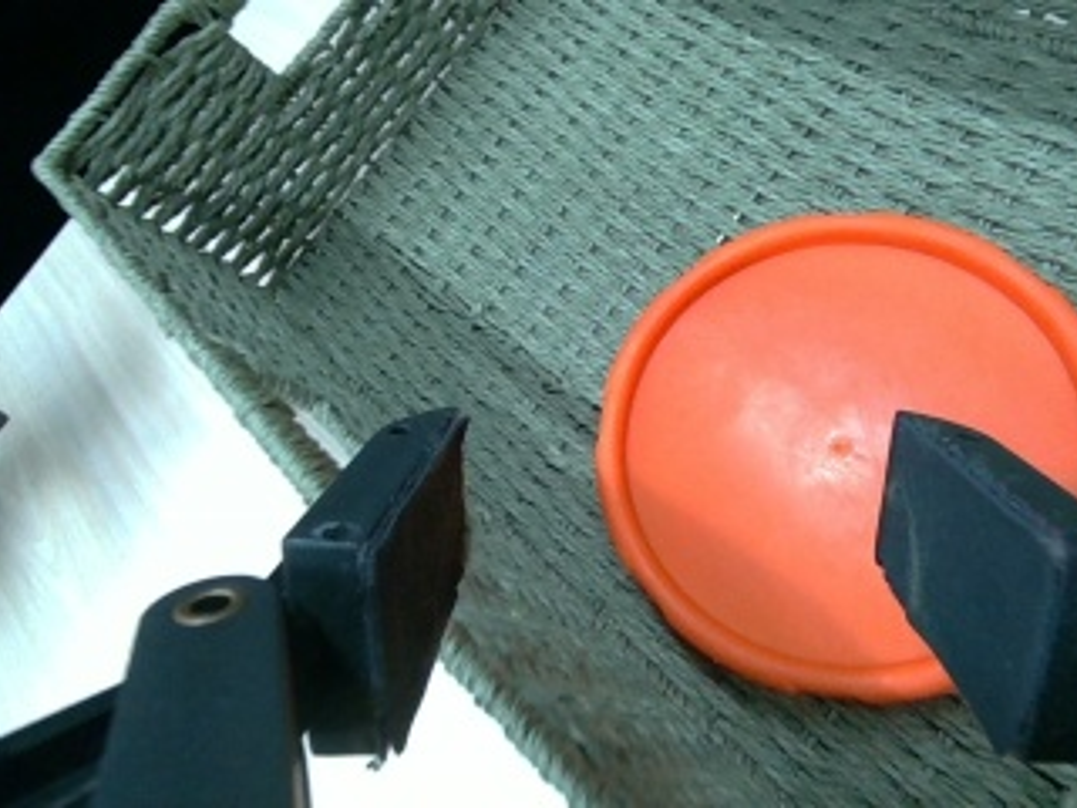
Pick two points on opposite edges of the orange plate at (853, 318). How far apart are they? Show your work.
Physical size ~ 14.4 cm
Opposite edges: (676, 626), (1025, 270)
Size in the image = sqrt((1025 - 676)**2 + (626 - 270)**2) = 499 px
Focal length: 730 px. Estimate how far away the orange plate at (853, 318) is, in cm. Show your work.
Distance = focal length * physical size / size in the image = 730 * 14.4 / 499 = 21.1 cm
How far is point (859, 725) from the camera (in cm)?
21.1
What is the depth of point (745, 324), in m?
0.243
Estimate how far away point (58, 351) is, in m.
0.451
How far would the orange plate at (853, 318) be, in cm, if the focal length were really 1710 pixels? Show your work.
Distance = focal length * physical size / size in the image = 1710 * 14.4 / 499 = 49.3 cm
